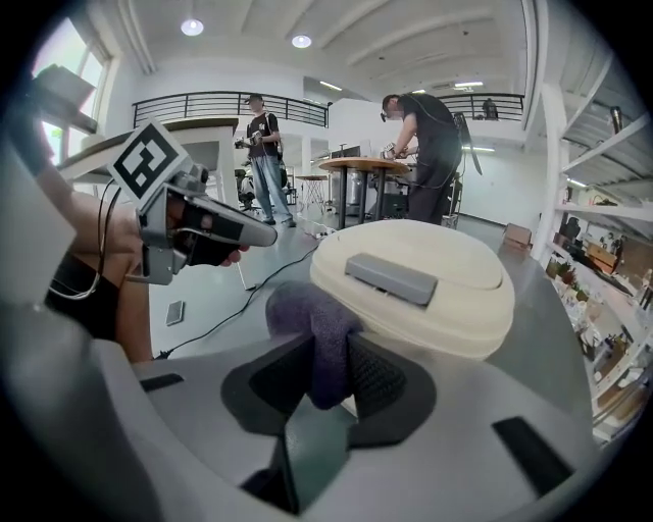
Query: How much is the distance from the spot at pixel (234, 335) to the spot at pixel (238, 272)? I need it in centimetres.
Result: Approximately 48.6 cm.
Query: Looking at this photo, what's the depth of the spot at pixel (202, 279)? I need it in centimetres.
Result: I'd estimate 78.5 cm.
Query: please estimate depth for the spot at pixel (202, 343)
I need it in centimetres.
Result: It's about 42.1 cm away.
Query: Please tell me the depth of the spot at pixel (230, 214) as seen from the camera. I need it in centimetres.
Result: 14.5 cm.
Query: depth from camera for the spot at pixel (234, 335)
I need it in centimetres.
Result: 47.5 cm from the camera.
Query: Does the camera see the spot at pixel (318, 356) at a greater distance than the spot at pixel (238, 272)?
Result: Nope
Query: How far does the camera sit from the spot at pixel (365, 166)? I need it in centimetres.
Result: 138.3 cm.
